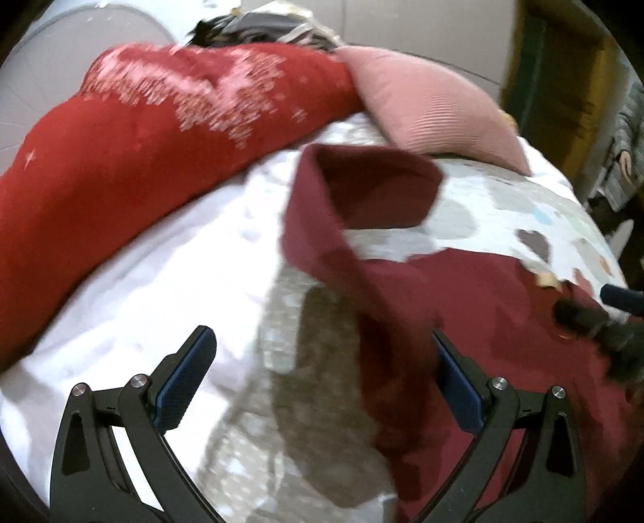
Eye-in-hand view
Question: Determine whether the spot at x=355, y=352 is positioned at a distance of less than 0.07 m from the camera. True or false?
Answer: false

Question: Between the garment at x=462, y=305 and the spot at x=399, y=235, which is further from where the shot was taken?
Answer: the spot at x=399, y=235

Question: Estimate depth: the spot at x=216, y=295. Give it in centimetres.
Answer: 19 cm

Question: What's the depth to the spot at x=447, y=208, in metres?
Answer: 0.29 m

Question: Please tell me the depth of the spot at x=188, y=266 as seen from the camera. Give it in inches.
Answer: 8 in

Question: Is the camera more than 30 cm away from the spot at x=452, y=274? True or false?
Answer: false

